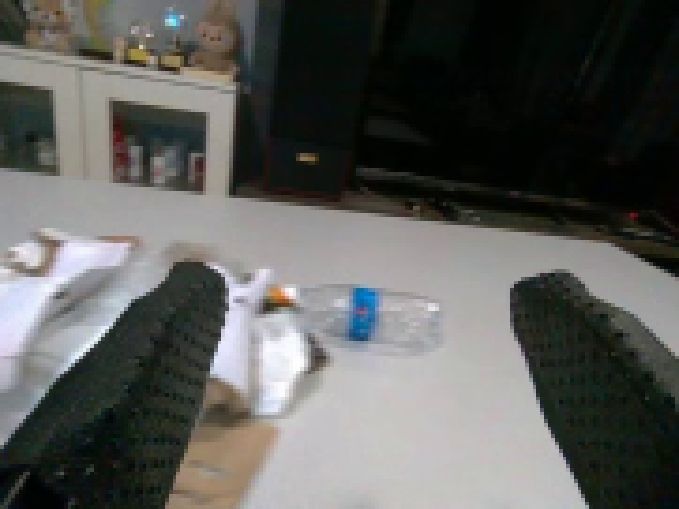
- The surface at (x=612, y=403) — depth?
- 6.8 cm
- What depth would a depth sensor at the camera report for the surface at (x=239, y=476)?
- 24.5 cm
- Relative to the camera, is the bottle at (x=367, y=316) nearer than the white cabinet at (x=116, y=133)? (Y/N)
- Y
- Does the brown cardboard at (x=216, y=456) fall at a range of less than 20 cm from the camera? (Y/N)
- N
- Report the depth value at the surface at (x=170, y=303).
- 7.3 cm
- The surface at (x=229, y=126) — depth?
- 109.4 cm
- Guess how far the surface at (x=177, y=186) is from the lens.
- 119.4 cm
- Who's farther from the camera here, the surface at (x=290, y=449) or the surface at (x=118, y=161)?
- the surface at (x=118, y=161)
